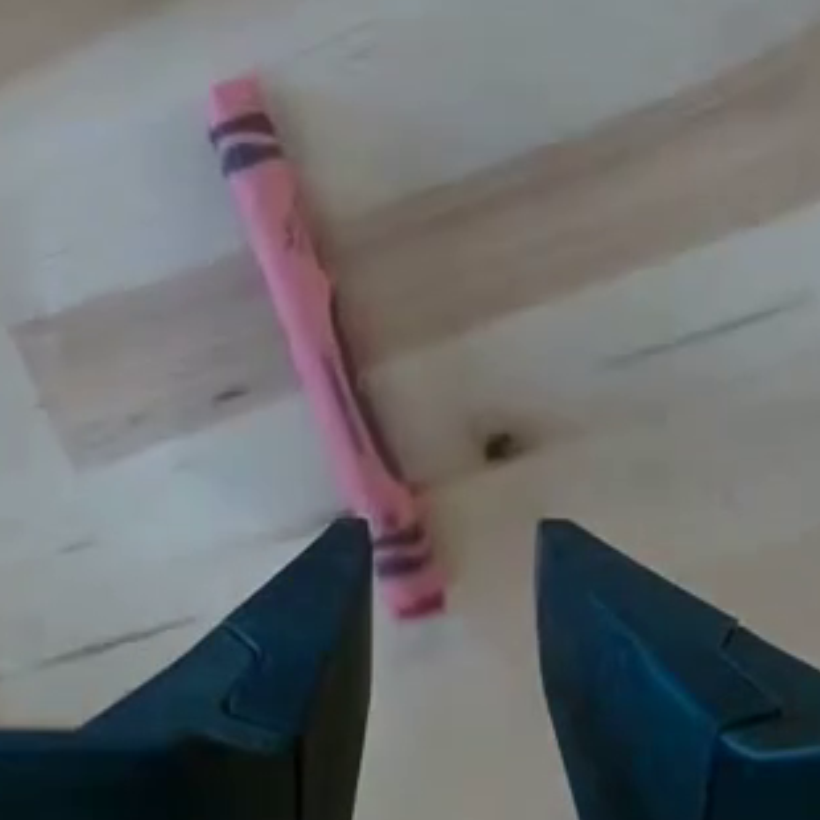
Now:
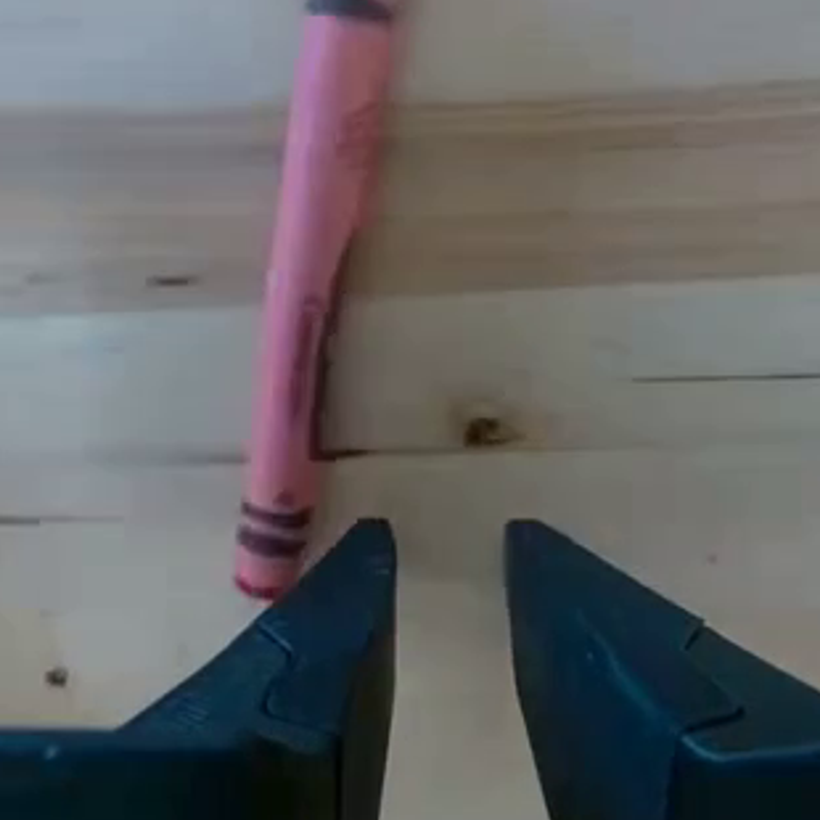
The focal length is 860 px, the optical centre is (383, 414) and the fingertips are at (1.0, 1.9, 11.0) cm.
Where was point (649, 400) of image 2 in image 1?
[624, 380]
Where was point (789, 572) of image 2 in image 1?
[801, 493]
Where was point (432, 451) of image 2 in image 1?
[470, 472]
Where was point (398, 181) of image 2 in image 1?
[369, 272]
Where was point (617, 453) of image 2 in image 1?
[619, 431]
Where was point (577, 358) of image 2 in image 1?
[554, 363]
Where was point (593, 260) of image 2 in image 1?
[532, 284]
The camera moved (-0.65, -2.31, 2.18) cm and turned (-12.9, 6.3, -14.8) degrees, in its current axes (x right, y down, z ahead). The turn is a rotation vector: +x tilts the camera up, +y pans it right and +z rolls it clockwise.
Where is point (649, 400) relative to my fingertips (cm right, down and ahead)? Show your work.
Match in image 1: (624, 380)
Lens distortion: small
With the camera's turn undone = (624, 380) rotated by (12.9, -6.3, 14.8) degrees = (556, 238)
Parallax in y = 238 - 400 = -162 px
Pixels from centre = 238 - 414 = -176 px
Depth = (focal length * move down - pixels from centre * move ahead) / parallax = (860 * (-2.31) - (-176) * 2.18) / (-162) = (-1986.6 - (-383.68)) / (-162) = -1602.92 / (-162) = 9.9 cm
Right of the camera = (x - centre x) * depth / focal length = (649 - 383) * 9.9 / 860 = 3.1 cm
Down from the camera = (y - centre y) * depth / focal length = (400 - 414) * 9.9 / 860 = -0.2 cm
From the fingertips = (right, down, depth) - fingertips = (3.1, -0.2, 9.9) - (1.0, 1.9, 11.0) = (2.1, -2.1, -1.1) cm
Between the fingers? no
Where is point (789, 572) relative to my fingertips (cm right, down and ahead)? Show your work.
Match in image 1: (801, 493)
Lens distortion: small
With the camera's turn undone = (801, 493) rotated by (12.9, -6.3, 14.8) degrees = (680, 389)
Parallax in y = 389 - 572 = -183 px
Pixels from centre = 389 - 414 = -25 px
Depth = (focal length * move down - pixels from centre * move ahead) / parallax = (860 * (-2.31) - (-25) * 2.18) / (-183) = (-1986.6 - (-54.5)) / (-183) = -1932.1 / (-183) = 10.6 cm
Right of the camera = (x - centre x) * depth / focal length = (789 - 383) * 10.6 / 860 = 5.0 cm
Down from the camera = (y - centre y) * depth / focal length = (572 - 414) * 10.6 / 860 = 1.9 cm
From the fingertips = (right, down, depth) - fingertips = (5.0, 1.9, 10.6) - (1.0, 1.9, 11.0) = (4.0, 0.0, -0.4) cm
Between the fingers? maybe
